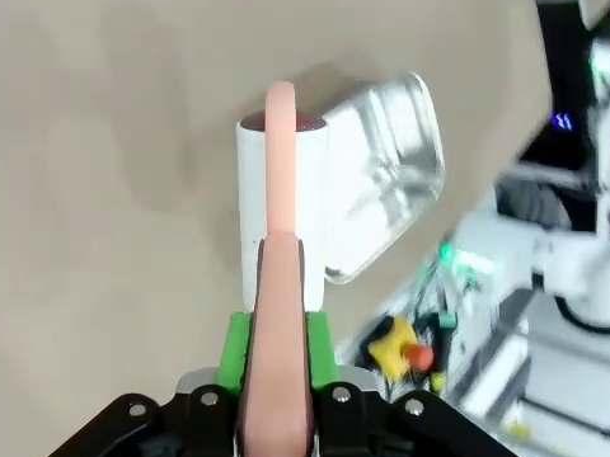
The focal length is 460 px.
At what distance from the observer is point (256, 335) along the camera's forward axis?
0.406 ft

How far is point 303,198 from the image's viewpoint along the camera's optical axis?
7.95 inches

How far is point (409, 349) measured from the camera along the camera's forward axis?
28.10 inches

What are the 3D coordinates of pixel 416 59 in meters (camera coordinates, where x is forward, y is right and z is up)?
(0.484, 0.126, 0.188)

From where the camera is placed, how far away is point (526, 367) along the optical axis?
1235 millimetres

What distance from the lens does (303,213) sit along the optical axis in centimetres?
20.4

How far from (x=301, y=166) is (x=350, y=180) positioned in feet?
0.83

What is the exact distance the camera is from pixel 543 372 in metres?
2.65

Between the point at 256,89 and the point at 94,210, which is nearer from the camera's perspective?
the point at 94,210

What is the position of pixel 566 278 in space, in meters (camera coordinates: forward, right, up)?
(0.731, 0.466, -0.090)

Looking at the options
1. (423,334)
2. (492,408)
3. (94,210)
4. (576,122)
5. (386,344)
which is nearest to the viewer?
(94,210)

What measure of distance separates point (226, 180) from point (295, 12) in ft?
0.52

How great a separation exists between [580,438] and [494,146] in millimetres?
2439

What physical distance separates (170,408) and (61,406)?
0.830 ft

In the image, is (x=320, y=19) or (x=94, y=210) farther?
(x=320, y=19)

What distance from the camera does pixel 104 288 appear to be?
0.992 ft

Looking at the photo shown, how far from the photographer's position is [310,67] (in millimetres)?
389

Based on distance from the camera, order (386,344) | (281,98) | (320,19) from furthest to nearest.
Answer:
(386,344)
(320,19)
(281,98)

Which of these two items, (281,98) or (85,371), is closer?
(281,98)

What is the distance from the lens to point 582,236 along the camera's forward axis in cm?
75.2

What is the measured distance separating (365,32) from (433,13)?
13.5 cm

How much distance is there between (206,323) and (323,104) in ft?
0.71

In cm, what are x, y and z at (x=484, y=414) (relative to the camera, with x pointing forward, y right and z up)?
(109.4, 48.0, -49.0)
